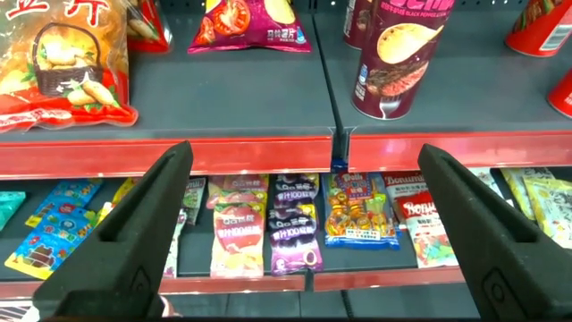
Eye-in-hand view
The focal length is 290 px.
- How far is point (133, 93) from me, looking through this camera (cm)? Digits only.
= 33.7
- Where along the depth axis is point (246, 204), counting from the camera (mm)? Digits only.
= 667
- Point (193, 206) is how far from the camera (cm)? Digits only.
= 69.3
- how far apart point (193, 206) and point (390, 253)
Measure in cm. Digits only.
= 46.1
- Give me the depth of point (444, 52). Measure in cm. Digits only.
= 39.4
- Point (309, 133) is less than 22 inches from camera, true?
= Yes.
